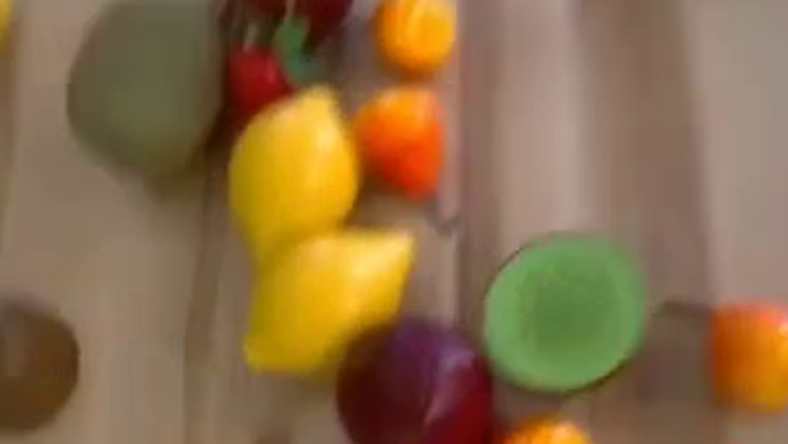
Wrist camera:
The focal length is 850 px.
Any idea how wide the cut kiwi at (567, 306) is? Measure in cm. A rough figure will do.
5 cm.

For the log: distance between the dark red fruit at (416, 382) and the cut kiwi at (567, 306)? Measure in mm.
51 mm.

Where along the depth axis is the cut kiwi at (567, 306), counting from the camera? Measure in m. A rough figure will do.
0.25 m.

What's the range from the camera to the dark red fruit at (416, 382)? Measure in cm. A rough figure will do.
24 cm.

